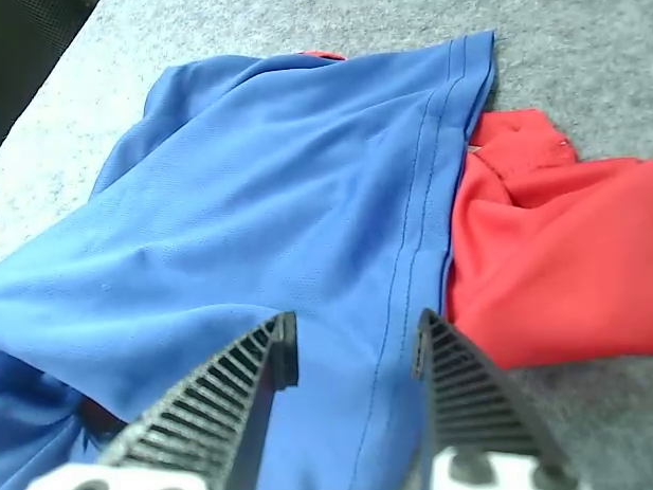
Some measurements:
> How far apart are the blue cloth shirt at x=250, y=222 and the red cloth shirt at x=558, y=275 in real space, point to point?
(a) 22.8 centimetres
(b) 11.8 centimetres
b
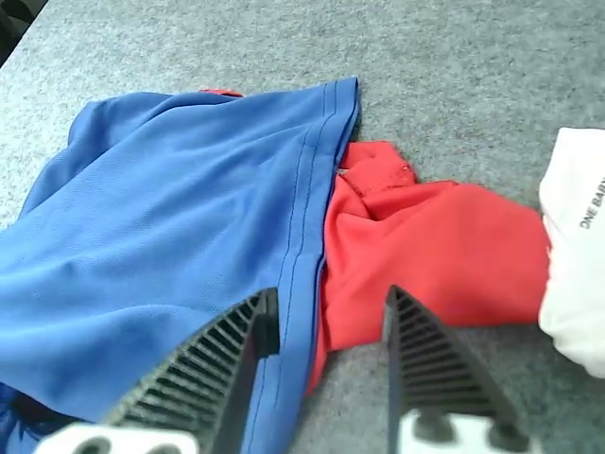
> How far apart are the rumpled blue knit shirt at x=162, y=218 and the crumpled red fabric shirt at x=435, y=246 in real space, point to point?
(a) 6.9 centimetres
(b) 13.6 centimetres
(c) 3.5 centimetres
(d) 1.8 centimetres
b
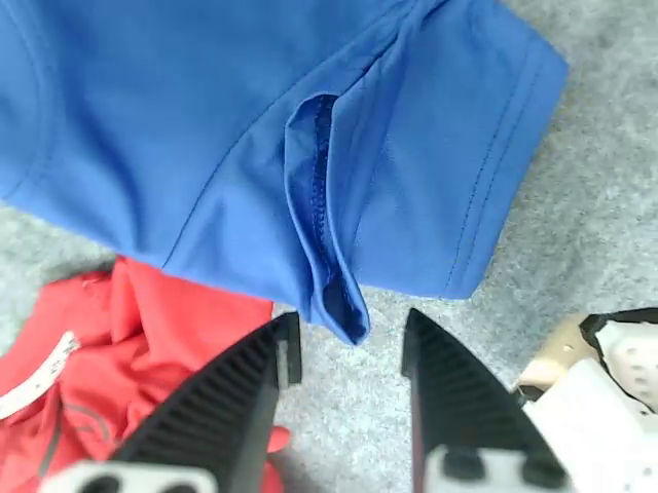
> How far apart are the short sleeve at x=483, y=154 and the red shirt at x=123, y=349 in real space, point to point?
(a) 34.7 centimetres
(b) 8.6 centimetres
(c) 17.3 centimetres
c
